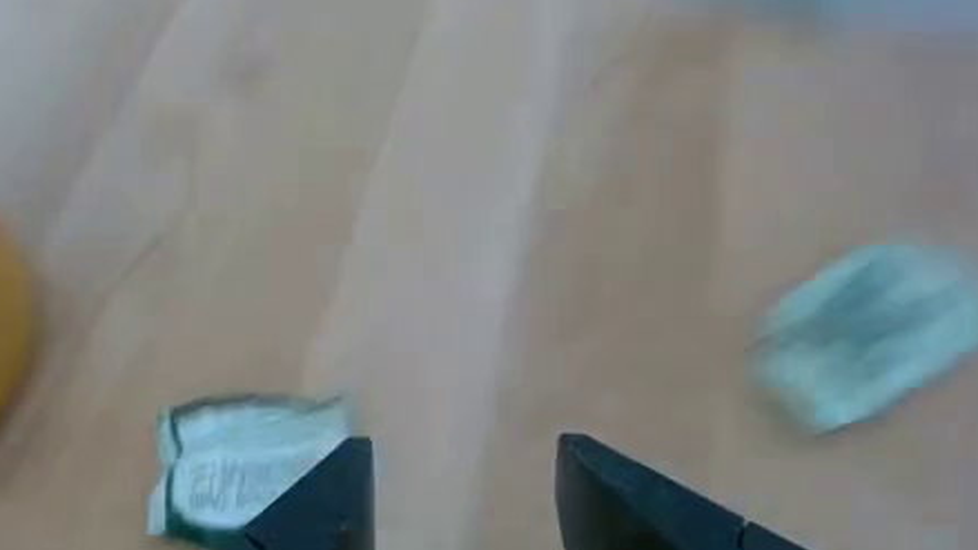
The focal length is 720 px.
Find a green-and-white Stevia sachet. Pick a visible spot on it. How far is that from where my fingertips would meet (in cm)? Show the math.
Where the fingertips would meet: pixel (460, 459), depth ≈ 11.0 cm
Green-and-white Stevia sachet: pixel (894, 312), depth ≈ 15.7 cm
Ahead = object depth - fingertip depth = 15.7 - 11.0 = 4.7 cm
Right of the fingertips ≈ 10.0 cm
Down from the fingertips ≈ -2.4 cm
Total distance = √(ahead² + right² + down²) = √(4.7² + 10.0² + (-2.4)²) = 11.3 cm
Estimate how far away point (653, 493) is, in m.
0.084
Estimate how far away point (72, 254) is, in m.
0.209
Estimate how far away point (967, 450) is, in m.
0.142
